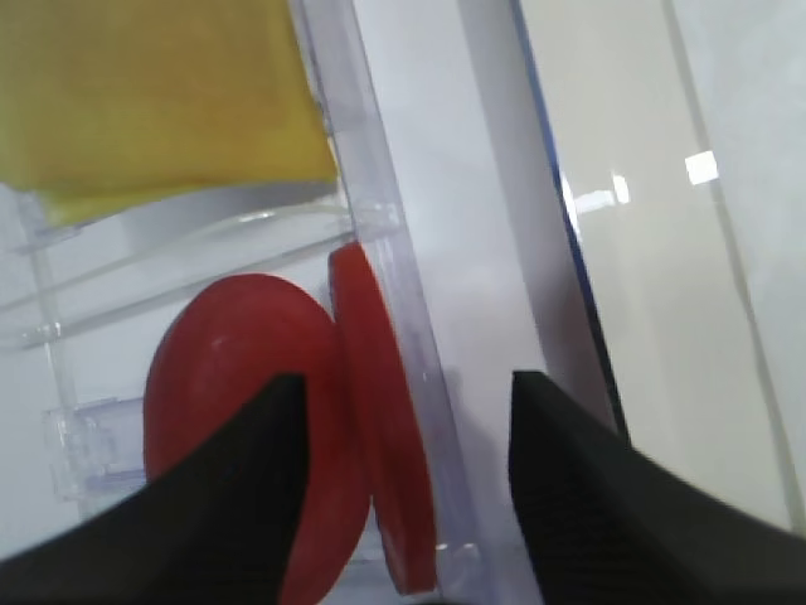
Reading the photo left to right like a line of English text, do you come to the cheese before or after the photo's centre?
Answer: before
Suppose the photo fades out column by column, beginning on the left. Is the cheese gone before the middle of the picture?
Answer: yes
